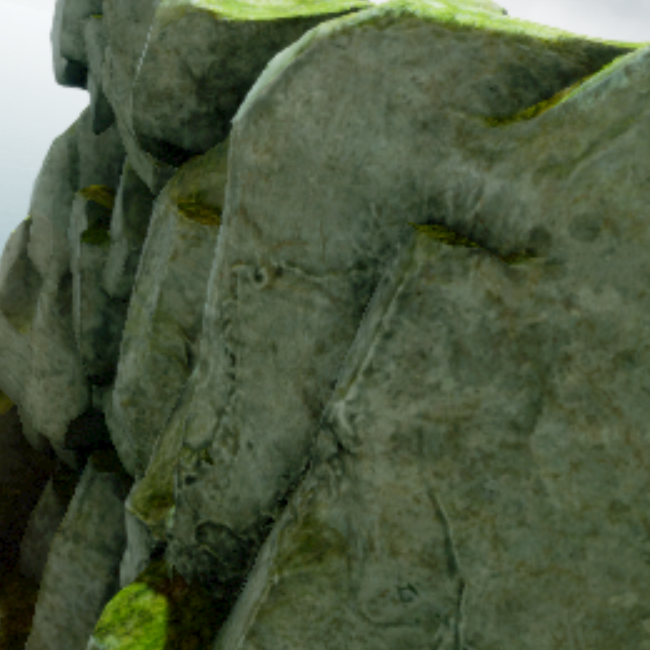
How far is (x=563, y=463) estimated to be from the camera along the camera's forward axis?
3759 millimetres

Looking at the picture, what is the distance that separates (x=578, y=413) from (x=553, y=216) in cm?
94

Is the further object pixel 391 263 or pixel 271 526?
pixel 271 526

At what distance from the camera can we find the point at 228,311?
5.17 meters

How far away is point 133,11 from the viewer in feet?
36.0

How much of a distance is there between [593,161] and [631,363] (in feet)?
3.11

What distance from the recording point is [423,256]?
4.05 m

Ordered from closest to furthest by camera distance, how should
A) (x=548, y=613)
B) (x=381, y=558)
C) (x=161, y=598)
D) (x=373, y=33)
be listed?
(x=548, y=613)
(x=381, y=558)
(x=373, y=33)
(x=161, y=598)

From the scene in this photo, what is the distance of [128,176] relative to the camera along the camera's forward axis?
14016mm

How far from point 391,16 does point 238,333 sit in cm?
210

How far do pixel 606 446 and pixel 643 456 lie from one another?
0.56ft

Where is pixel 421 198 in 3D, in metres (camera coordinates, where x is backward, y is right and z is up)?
(-4.42, 0.54, 0.69)

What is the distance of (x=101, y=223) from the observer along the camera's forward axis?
49.4 ft

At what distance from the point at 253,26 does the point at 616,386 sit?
6.27 m

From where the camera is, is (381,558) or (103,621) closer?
(381,558)

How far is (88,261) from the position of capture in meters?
14.5

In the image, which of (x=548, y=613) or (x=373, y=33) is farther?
(x=373, y=33)

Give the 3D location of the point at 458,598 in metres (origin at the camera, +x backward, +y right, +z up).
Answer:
(-3.99, 0.68, -1.40)

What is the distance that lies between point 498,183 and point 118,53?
354 inches

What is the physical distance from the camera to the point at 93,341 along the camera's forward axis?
15222 millimetres

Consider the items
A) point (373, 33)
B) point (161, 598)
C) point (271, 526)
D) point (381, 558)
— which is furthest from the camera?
point (161, 598)

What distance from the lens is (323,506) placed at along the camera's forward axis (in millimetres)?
4571

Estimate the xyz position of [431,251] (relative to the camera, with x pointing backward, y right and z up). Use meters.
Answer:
(-4.04, 0.54, 0.37)
